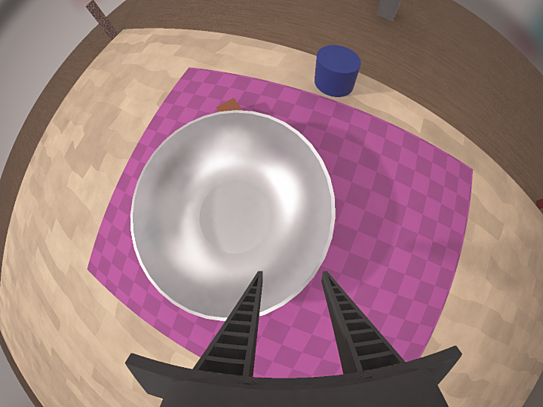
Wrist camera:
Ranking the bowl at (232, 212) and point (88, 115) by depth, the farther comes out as point (88, 115).
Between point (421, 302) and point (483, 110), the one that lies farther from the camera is point (483, 110).
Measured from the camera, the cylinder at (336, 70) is 0.212m away.
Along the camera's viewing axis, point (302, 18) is 1.457m out.
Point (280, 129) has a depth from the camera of 0.199m.
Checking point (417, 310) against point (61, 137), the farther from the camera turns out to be point (61, 137).
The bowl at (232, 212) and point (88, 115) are 0.374m apart.
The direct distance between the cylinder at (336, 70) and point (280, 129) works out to 0.106m.
